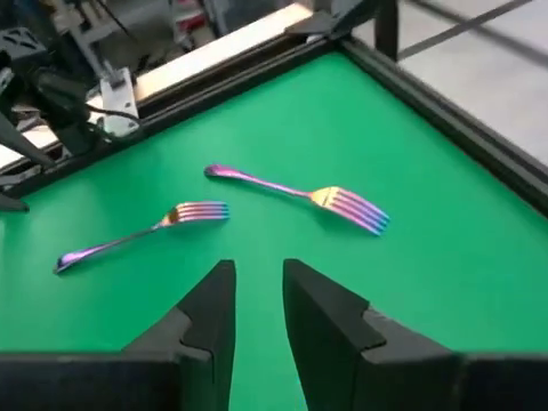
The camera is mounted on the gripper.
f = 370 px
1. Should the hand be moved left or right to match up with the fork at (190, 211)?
I'm going with left.
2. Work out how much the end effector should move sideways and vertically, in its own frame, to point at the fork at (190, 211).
Go 4.3 cm left and 7.7 cm down.
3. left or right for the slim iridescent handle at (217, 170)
Left!
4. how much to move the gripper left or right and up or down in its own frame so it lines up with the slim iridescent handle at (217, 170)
You'd move 1.7 cm left and 5.0 cm down.
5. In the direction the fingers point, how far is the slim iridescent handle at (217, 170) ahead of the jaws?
Close to 30.3 cm.
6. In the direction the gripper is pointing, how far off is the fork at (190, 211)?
24.7 cm.
